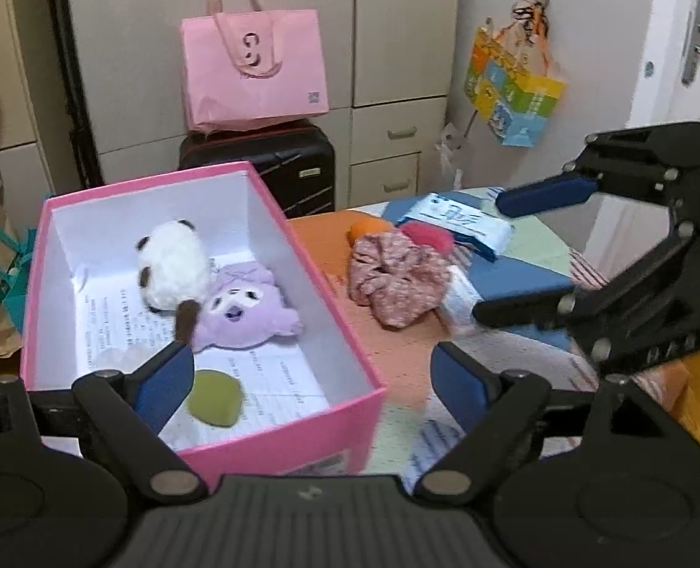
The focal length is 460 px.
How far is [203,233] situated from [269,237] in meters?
0.090

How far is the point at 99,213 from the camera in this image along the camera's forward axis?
15.23 inches

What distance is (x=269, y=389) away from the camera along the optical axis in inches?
14.26

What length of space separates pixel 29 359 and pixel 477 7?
1322 millimetres

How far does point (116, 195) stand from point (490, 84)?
0.934 meters

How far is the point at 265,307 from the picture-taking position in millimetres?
377

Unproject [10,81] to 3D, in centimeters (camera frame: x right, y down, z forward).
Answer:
(-83.2, -48.6, 83.3)

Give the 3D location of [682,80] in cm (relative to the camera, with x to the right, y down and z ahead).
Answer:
(74.8, -41.6, 74.7)

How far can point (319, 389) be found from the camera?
36.5 cm

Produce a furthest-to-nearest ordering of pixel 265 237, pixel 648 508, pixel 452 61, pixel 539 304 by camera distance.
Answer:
pixel 452 61
pixel 265 237
pixel 539 304
pixel 648 508

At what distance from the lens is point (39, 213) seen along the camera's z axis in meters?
1.085

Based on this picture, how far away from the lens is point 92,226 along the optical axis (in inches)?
15.41

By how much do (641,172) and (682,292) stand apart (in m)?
0.075

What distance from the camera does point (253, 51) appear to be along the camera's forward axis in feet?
2.967

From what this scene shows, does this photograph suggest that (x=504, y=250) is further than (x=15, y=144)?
No

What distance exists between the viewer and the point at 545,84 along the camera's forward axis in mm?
892

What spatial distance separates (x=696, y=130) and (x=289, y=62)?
3.030 feet

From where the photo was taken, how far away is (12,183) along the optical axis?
39.29 inches

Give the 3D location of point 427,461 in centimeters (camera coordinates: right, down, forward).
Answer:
(6.0, 13.3, 32.6)

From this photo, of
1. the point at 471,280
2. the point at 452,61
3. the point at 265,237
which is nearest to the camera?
the point at 265,237

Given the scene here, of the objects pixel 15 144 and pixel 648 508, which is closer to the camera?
pixel 648 508

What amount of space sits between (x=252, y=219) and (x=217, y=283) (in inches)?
2.96

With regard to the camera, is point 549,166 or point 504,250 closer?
point 504,250
